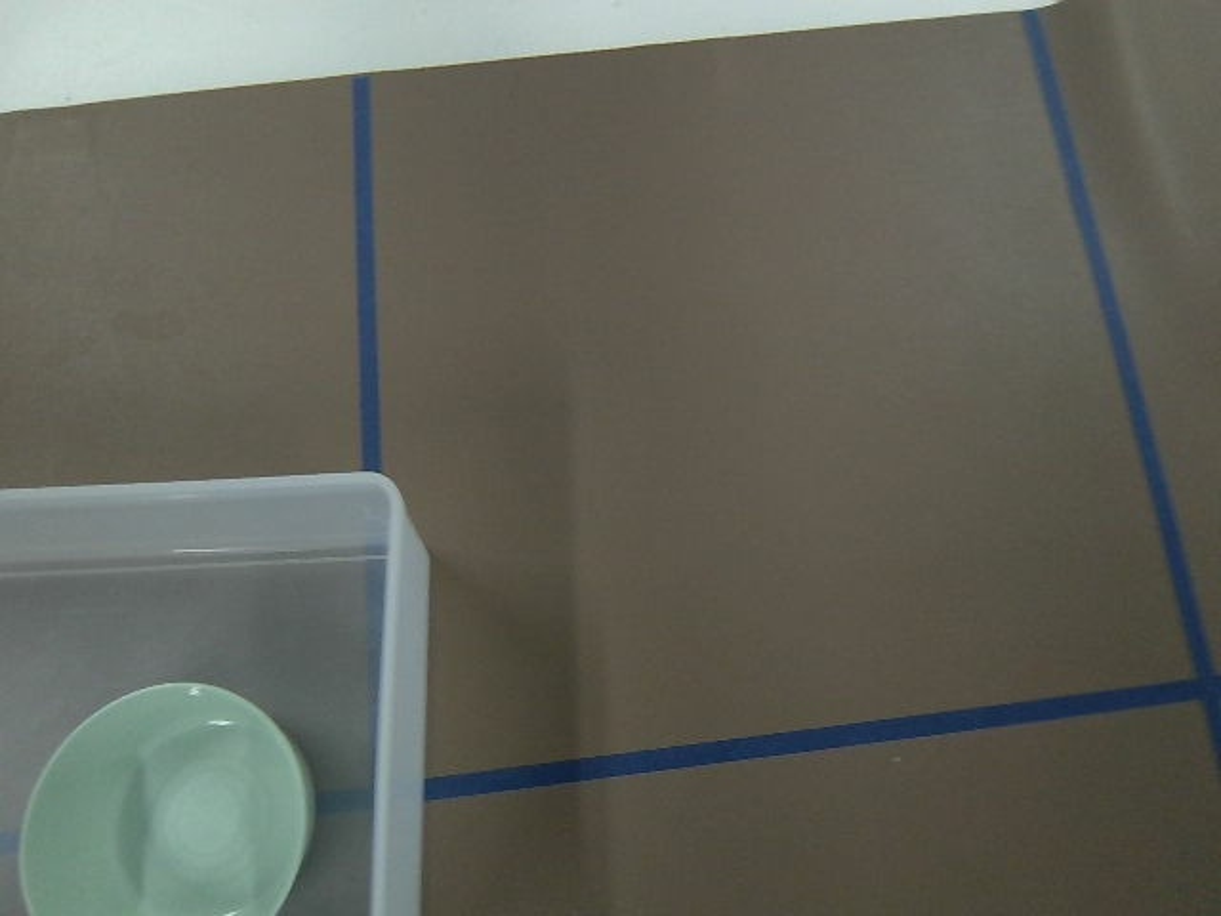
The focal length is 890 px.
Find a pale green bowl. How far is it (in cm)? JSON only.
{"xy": [172, 810], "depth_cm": 41.2}
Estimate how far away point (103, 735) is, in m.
0.397
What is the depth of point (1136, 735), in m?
0.421
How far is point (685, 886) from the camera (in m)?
0.404
